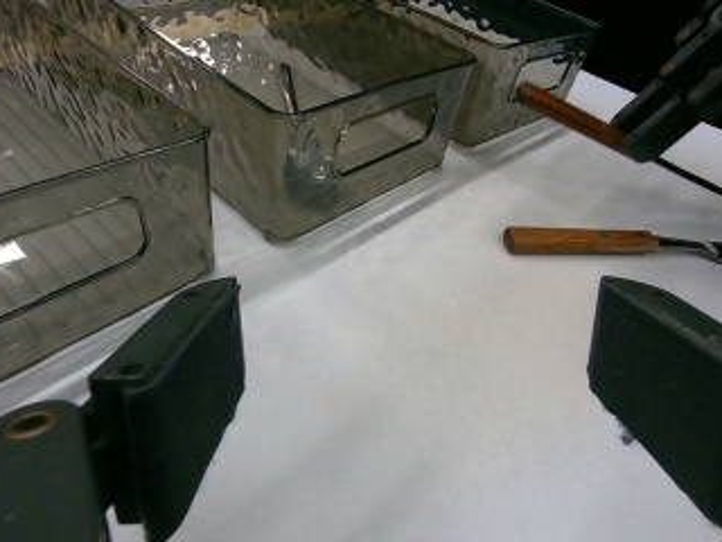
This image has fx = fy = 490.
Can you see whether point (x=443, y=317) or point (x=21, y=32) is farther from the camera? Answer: point (x=21, y=32)
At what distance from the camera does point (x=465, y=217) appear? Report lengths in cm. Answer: ~30.9 cm
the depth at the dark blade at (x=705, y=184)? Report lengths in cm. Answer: ~38.7 cm
